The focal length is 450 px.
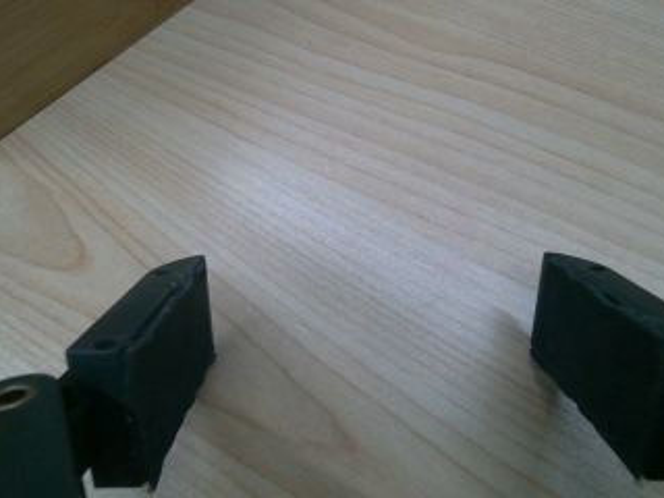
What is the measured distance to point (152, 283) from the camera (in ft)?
0.247

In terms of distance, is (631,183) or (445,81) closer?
(631,183)

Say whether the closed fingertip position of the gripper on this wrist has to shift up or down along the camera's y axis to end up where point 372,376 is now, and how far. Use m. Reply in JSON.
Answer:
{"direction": "down", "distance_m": 0.021}

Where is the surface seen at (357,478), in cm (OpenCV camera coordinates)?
(0.5, 4.5, 8.8)

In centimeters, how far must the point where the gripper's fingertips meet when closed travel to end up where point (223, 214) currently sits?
4.2

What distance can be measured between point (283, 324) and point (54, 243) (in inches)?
2.51

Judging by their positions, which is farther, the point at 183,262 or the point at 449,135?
the point at 449,135

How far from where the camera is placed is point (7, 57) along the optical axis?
4.91 inches

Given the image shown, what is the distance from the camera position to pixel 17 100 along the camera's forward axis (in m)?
0.133

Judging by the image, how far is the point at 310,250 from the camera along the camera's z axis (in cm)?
11.5

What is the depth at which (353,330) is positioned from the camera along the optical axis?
0.340ft

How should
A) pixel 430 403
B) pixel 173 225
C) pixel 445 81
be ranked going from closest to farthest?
1. pixel 430 403
2. pixel 173 225
3. pixel 445 81

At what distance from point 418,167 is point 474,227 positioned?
2.4 cm

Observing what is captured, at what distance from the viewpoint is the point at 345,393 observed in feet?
0.317

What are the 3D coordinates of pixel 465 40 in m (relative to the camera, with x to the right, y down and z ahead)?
(0.047, -0.073, 0.156)

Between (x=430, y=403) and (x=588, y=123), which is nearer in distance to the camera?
(x=430, y=403)

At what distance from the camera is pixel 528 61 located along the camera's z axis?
0.150 meters

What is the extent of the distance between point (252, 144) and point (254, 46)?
4.5 centimetres

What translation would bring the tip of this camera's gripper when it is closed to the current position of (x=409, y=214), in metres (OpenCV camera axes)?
(0.011, -0.016, 0.007)

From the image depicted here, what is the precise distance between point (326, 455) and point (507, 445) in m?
0.037

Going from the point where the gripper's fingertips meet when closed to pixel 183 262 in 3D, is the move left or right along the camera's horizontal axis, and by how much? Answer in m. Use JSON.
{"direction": "left", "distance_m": 0.037}

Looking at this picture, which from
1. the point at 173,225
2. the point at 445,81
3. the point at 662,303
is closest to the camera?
the point at 662,303

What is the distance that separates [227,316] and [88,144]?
0.235ft

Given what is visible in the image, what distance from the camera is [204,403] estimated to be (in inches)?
3.77

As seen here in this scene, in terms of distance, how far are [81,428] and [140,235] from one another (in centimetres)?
6.9

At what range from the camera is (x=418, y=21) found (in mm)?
161

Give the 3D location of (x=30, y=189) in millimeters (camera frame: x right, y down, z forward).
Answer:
(-83, -16, 124)
